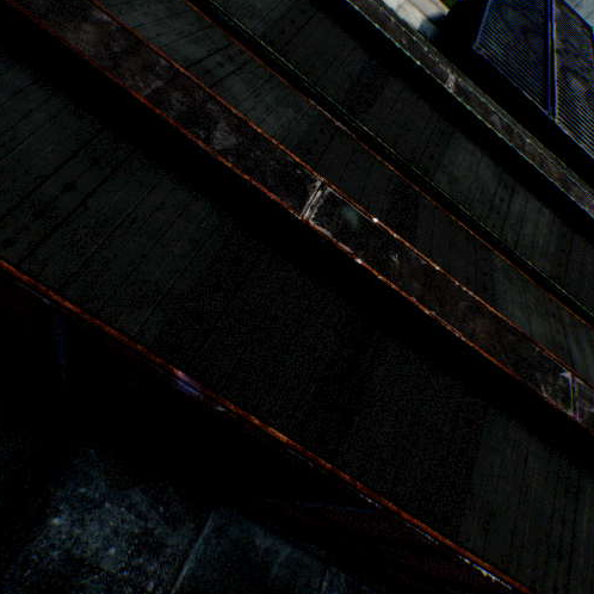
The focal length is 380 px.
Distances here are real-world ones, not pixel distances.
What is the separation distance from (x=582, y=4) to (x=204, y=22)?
37139 millimetres

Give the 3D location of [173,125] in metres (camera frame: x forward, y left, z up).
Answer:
(2.61, 0.87, 1.21)

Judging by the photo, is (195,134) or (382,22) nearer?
(195,134)

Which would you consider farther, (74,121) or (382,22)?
(382,22)

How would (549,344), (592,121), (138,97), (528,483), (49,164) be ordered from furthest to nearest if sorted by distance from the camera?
(592,121), (549,344), (528,483), (138,97), (49,164)

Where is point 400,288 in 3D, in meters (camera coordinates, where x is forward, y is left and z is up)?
(3.08, -0.81, 0.08)

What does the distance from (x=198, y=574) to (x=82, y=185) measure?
16.4ft

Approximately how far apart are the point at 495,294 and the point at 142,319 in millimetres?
3526

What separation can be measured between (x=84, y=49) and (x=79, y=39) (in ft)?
0.28

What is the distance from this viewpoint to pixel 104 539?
4626 millimetres

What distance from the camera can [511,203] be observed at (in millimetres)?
5160

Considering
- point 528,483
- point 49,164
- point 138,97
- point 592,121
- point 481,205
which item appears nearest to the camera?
point 49,164

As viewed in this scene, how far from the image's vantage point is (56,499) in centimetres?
454

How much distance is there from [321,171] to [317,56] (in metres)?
1.88

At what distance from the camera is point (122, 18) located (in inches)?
120

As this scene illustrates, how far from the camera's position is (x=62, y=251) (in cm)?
224

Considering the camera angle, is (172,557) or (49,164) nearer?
(49,164)

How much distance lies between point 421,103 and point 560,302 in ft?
10.4

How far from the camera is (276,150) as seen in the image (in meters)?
3.01

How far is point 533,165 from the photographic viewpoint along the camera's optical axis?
5.35 m

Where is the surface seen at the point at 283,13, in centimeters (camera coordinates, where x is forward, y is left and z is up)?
(436, 17, 332)

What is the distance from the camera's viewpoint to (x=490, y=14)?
10.9 meters

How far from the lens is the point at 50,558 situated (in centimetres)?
432
